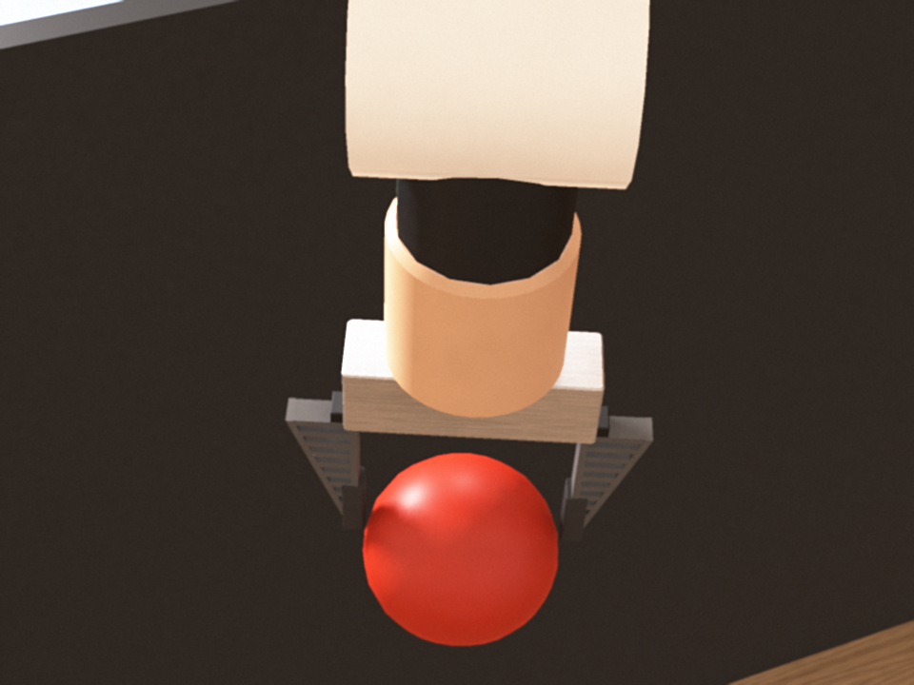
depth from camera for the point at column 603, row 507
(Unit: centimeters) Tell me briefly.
That's 137.8 centimeters.
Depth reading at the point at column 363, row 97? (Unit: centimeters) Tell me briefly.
Looks like 44.4 centimeters.
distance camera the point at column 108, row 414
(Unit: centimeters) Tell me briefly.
105.0 centimeters.
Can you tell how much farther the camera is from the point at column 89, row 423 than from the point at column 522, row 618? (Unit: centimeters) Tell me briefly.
40.7 centimeters farther.
